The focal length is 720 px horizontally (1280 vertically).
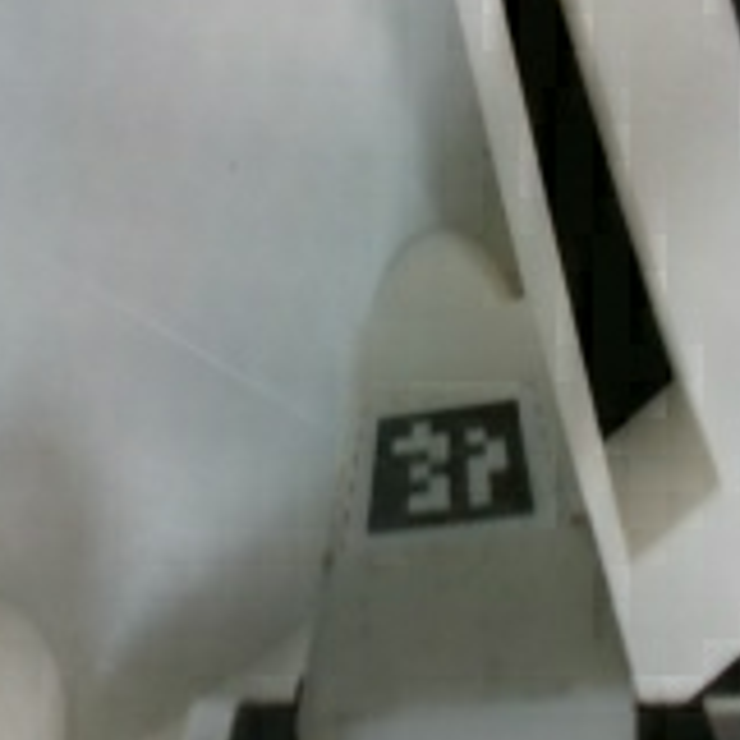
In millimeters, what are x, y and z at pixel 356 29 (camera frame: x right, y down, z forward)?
(-3, -37, 143)

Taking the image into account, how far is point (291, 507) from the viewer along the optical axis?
0.140 metres

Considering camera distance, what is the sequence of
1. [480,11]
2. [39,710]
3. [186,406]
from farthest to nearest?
[39,710] → [186,406] → [480,11]

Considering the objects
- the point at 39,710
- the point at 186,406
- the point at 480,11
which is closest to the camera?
the point at 480,11

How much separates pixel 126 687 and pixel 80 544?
0.76 inches

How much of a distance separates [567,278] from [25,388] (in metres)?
0.107

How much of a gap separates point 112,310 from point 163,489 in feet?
0.069

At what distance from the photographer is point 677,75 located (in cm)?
11.5

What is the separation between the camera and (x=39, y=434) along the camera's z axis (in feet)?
0.469

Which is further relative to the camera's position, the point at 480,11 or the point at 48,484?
the point at 48,484

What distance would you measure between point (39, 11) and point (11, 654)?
0.079 m

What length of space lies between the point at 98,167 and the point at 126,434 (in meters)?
0.028

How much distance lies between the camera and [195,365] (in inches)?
5.33

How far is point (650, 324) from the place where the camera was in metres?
0.148

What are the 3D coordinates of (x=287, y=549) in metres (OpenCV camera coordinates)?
(-0.016, 0.020, 0.141)

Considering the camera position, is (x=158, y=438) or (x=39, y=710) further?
(x=39, y=710)

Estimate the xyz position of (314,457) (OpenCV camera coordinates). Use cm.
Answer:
(-1.0, 0.9, 13.8)

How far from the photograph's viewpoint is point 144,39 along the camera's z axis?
12.8cm

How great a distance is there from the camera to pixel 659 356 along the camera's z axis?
15.0cm

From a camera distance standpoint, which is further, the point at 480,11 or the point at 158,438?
the point at 158,438

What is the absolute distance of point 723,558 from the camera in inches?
5.13

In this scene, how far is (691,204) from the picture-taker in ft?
0.390
